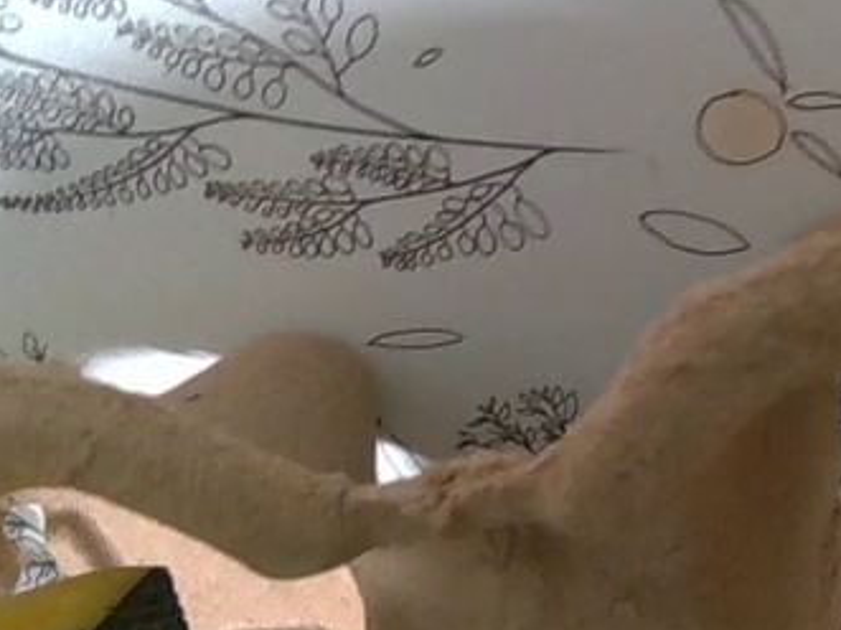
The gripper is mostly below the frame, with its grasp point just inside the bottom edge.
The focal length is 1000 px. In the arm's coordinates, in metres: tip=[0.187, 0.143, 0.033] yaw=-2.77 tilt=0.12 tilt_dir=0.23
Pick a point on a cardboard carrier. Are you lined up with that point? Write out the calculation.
Cardboard carrier: at (565, 511)
Where the gripper would land: (584, 608)
Error right in the picture: about -0.001 m
Error up in the picture: about 0.011 m
Picture right, in the arm's axes = (cos(yaw), sin(yaw)) = (cos(-2.77), sin(-2.77)) = (-0.932, -0.363)
Picture up, in the arm's axes = (-sin(yaw), cos(yaw)) = (0.363, -0.932)
Move = error right * picture right + error up * picture up = -0.001 * (-0.932, -0.363) + 0.011 * (0.363, -0.932) = (0.005, -0.010) m
New position = tip + move = (0.187, 0.143) + (0.005, -0.010) = (0.192, 0.133) m
Distance to move = sqrt(0.005^2 + (-0.010)^2) = 0.011 m
Lined up (within 0.02 m)? 0.011 < 0.02, so yes
